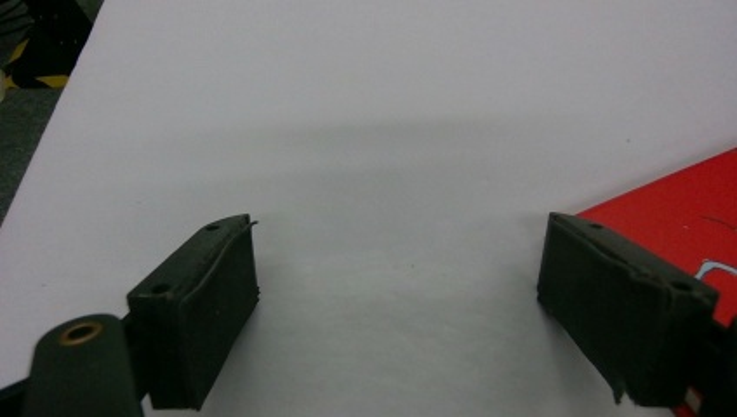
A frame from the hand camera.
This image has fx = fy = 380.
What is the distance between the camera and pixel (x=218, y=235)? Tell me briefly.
Approximately 78 millimeters.
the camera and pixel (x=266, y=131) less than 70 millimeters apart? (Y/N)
N
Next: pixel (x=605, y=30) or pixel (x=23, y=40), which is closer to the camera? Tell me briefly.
Pixel (x=605, y=30).
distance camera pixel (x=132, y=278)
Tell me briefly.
Close to 103 millimeters.
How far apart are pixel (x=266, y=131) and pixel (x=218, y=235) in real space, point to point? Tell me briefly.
It's about 62 millimeters.
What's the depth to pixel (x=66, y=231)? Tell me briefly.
It's 111 millimeters away.
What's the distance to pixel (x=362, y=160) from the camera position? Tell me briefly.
About 124 millimeters.
